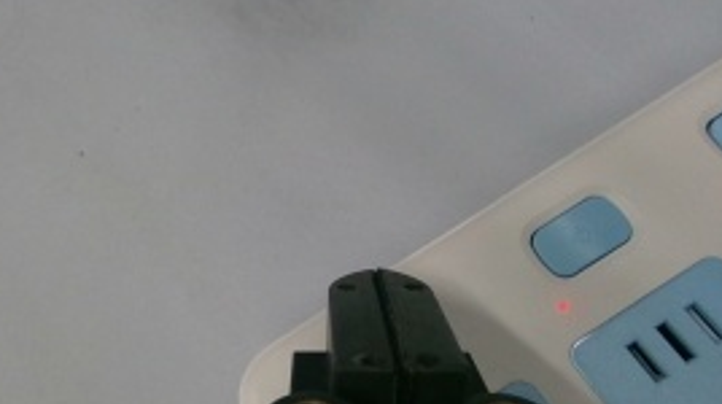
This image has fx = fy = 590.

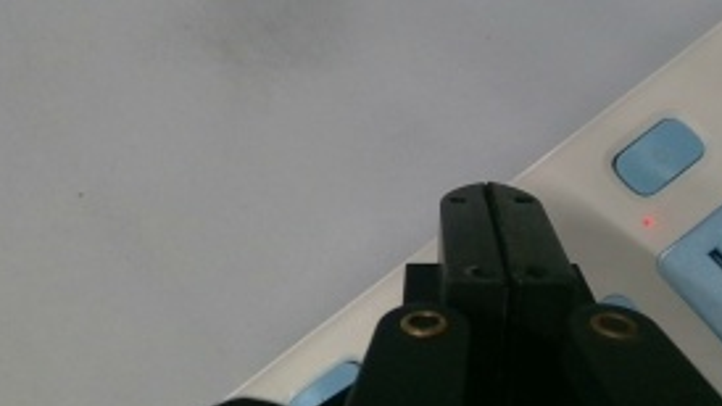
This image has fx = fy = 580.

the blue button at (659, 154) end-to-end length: 2 cm
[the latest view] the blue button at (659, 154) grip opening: 1 cm
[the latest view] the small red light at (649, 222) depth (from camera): 11 cm
